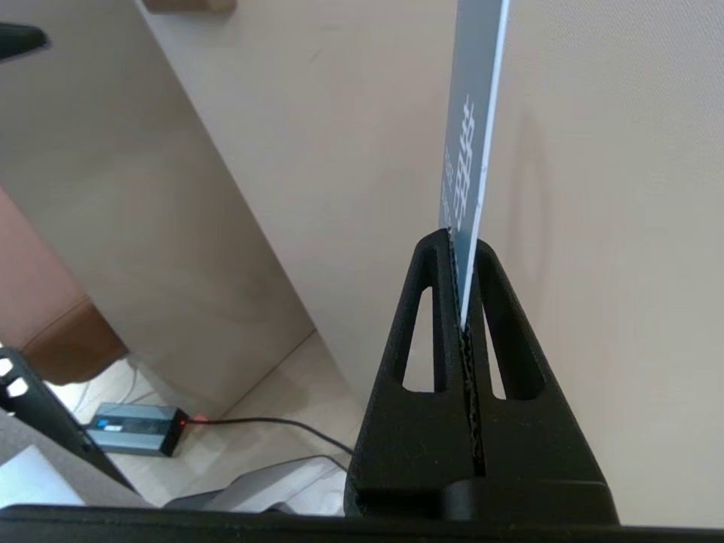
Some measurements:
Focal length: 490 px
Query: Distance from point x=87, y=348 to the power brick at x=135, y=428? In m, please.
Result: 0.318 m
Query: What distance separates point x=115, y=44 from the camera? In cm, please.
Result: 72.9 cm
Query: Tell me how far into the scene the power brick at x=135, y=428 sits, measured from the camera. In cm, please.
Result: 108.7 cm
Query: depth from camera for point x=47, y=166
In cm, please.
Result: 72.2 cm
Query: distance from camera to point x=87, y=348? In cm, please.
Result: 85.1 cm
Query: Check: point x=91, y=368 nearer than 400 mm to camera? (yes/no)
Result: No
